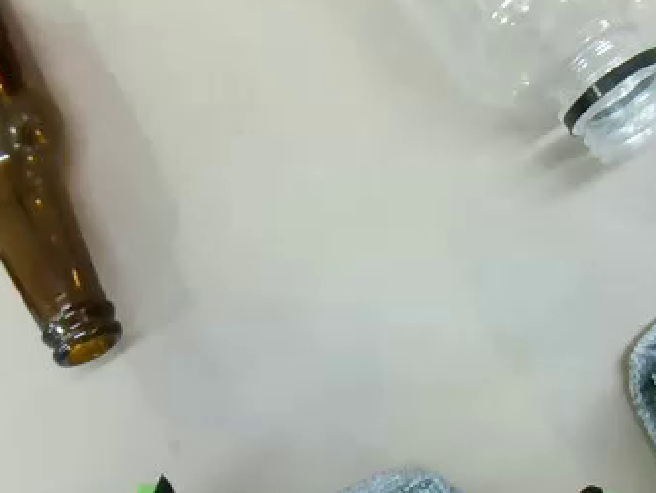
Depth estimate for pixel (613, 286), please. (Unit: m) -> 0.233 metres
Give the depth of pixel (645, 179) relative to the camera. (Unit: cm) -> 23.9 centimetres
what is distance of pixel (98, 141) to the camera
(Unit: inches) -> 10.7 inches
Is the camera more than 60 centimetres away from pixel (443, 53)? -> No
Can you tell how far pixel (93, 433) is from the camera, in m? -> 0.249 metres
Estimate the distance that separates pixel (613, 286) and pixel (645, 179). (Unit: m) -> 0.042 metres
